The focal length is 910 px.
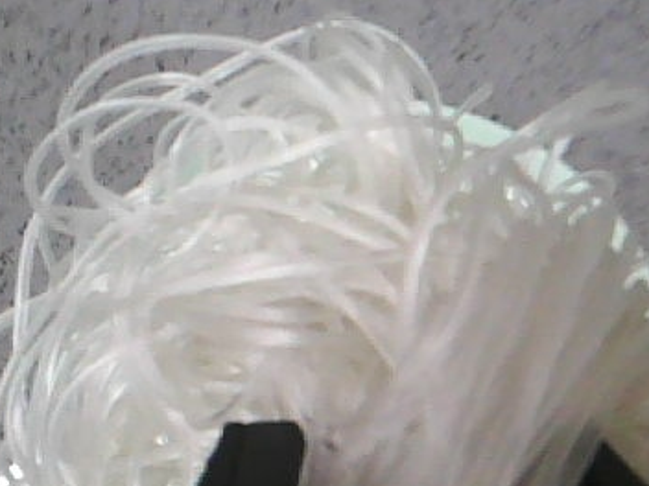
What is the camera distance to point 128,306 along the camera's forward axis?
0.496 ft

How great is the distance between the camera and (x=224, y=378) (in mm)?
131

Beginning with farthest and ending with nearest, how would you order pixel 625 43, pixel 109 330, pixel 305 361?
pixel 625 43 → pixel 109 330 → pixel 305 361

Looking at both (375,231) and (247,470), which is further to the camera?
(375,231)

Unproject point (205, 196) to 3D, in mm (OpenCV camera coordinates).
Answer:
(-21, -9, 166)

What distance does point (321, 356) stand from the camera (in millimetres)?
114

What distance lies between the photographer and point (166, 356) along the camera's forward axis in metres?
0.140

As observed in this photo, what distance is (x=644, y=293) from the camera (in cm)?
10.3

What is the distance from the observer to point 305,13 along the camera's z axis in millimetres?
334

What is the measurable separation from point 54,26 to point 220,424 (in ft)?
0.839

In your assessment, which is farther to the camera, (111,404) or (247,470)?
(111,404)

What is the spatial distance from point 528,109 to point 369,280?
21.5 cm

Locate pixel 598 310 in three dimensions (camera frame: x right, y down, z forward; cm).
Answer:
(3.0, 0.7, 9.7)

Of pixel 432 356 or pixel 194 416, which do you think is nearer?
pixel 432 356

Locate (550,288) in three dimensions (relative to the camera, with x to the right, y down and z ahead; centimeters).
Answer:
(2.5, 0.5, 9.9)

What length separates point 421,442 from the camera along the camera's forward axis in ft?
0.302

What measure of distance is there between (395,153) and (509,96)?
0.656 feet

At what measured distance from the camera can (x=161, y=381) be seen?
0.462ft

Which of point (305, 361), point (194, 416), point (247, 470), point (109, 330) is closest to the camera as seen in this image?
point (247, 470)

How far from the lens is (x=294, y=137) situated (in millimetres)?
184

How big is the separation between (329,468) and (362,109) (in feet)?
0.210
